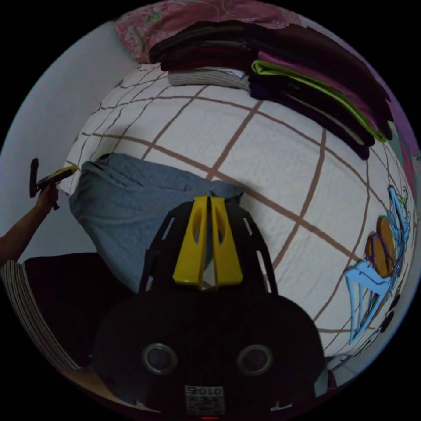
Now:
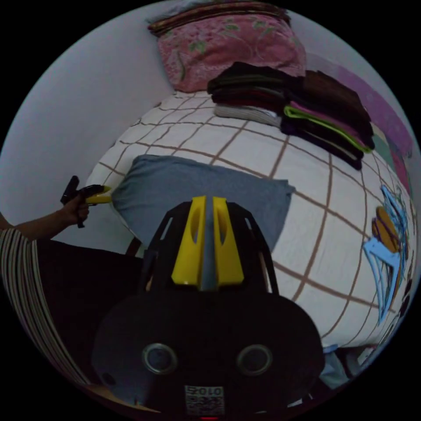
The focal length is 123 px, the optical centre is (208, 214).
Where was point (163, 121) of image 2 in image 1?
[120, 102]
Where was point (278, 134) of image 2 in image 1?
[245, 100]
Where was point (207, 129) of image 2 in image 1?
[155, 104]
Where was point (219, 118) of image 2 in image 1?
[173, 87]
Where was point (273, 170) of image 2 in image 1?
[222, 157]
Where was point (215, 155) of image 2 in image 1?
[152, 142]
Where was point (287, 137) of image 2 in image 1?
[259, 102]
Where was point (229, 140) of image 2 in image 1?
[174, 116]
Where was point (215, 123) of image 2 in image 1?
[166, 95]
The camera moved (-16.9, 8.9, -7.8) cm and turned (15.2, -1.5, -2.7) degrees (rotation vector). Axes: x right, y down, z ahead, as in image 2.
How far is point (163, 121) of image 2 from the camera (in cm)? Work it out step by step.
In image 1: (120, 102)
Lens distortion: too large to triangulate
Estimated depth: about 65.9 cm
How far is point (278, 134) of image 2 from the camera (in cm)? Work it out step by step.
In image 1: (245, 100)
Lens distortion: too large to triangulate
Estimated depth: about 40.1 cm
